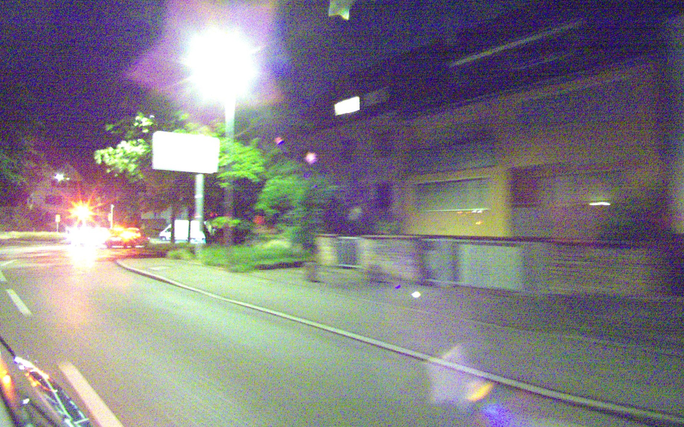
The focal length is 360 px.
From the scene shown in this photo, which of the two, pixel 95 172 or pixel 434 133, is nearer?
pixel 434 133

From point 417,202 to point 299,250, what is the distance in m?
6.45

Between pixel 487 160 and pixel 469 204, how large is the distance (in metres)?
1.92

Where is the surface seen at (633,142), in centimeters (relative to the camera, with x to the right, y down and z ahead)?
(910, -214, 1131)

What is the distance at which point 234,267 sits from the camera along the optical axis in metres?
10.6

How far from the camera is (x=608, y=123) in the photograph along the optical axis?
11.7 meters

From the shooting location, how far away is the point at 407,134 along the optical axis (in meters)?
17.1

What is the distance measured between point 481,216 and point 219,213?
11553mm

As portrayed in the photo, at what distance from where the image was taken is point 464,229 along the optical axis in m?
14.9

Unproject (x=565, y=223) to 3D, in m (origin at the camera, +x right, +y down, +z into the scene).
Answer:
(7.70, 0.34, 12.47)

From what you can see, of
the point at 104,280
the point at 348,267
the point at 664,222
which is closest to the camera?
the point at 664,222

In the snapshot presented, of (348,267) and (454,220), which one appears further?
(454,220)

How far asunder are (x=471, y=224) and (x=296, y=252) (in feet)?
23.9

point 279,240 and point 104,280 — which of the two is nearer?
point 104,280

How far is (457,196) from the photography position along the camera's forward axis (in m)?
15.4

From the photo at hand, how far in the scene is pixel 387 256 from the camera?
10.7 metres

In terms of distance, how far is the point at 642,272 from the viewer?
22.2 feet

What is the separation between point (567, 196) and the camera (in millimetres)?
13565

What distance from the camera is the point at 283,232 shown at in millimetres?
14252

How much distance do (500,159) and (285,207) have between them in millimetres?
8534

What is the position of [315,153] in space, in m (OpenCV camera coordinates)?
(-1.67, -3.75, 22.81)

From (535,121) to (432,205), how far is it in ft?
16.9

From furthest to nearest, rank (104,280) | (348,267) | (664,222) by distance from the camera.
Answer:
(348,267) > (104,280) > (664,222)
